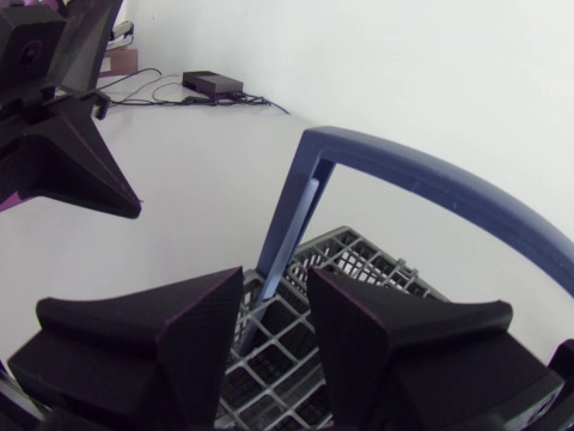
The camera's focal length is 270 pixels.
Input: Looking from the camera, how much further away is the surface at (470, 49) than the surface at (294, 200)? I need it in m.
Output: 0.284
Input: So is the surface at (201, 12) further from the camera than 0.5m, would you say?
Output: yes
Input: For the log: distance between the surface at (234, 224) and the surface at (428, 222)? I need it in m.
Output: 0.350
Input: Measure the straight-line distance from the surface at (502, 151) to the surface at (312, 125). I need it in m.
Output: 0.520
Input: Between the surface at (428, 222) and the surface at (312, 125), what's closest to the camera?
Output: surface at (428, 222)
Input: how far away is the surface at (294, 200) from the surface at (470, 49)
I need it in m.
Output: 0.591
